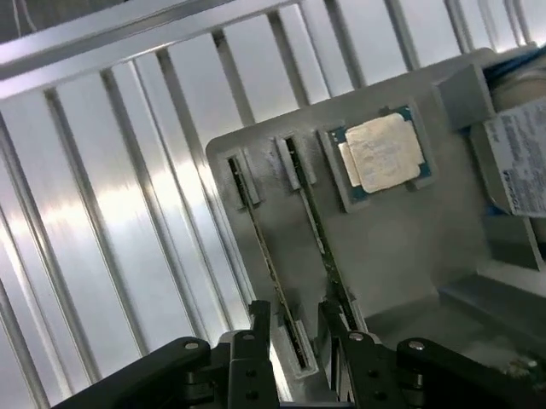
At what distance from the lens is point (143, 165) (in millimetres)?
229

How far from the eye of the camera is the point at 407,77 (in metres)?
0.223

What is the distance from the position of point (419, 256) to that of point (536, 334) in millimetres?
85

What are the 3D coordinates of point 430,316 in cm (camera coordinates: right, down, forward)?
(10.8, 7.4, 22.8)

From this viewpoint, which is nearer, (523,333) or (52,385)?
(523,333)

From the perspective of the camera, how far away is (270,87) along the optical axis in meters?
0.227

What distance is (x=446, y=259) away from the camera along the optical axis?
22.7 cm

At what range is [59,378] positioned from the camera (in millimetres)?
230

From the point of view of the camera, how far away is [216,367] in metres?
0.095

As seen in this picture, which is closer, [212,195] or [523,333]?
[523,333]

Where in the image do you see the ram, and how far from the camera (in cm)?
[264, 256], 22.2 cm

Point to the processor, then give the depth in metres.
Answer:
(381, 154), 0.209 metres

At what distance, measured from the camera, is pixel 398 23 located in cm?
22.9

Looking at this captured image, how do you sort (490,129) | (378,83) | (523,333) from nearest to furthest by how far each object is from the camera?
(523,333)
(490,129)
(378,83)

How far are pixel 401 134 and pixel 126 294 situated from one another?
211 millimetres

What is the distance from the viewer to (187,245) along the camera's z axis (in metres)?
0.230

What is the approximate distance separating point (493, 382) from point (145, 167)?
0.707 ft

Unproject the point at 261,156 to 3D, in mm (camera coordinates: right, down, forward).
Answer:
(-7, -34, 222)

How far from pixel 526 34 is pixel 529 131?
0.112 meters
